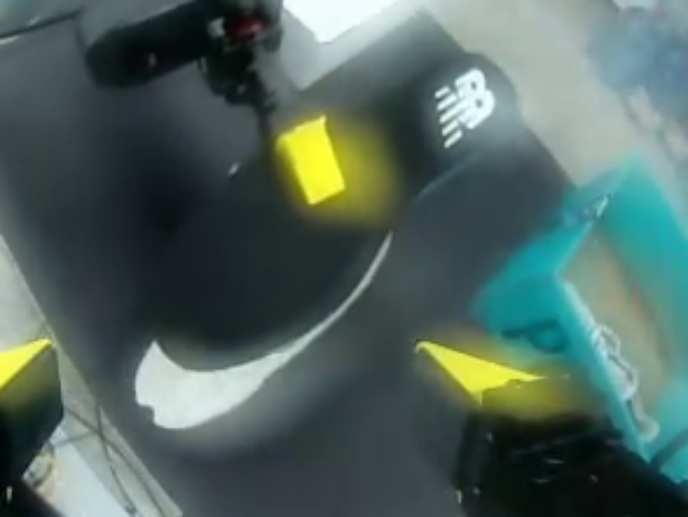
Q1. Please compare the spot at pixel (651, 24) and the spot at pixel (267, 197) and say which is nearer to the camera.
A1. Should be the spot at pixel (267, 197).

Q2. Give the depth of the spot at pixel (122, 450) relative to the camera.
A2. Estimated at 106.5 centimeters.

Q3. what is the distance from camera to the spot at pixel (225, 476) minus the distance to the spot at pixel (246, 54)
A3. 23.7 centimeters behind.

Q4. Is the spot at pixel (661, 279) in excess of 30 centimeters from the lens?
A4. Yes

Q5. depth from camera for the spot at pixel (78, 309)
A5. It's about 45.7 centimeters away.

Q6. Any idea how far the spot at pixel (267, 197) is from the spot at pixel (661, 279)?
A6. That's roughly 70.3 centimeters.

